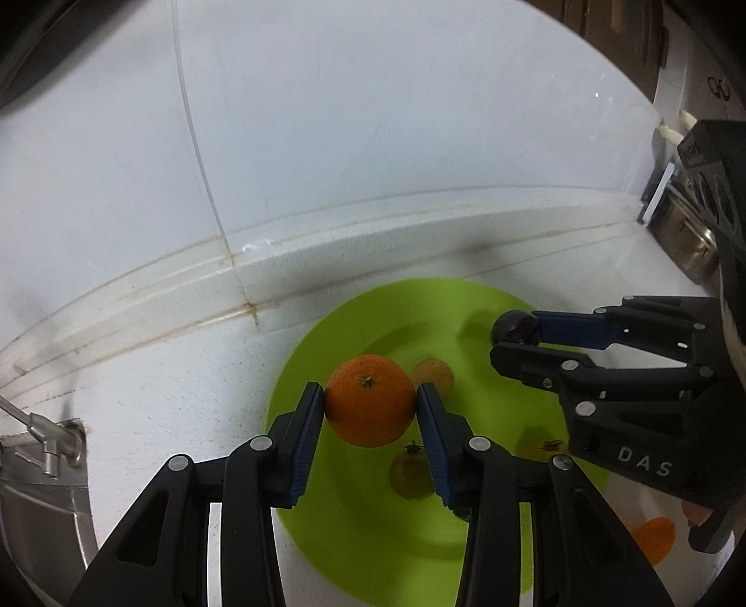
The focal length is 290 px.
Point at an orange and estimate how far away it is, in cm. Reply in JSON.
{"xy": [370, 406], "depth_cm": 10.5}
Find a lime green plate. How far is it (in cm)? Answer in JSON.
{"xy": [373, 536], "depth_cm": 11.4}
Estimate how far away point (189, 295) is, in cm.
18.3
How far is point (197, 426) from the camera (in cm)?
15.5
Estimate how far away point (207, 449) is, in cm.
14.6
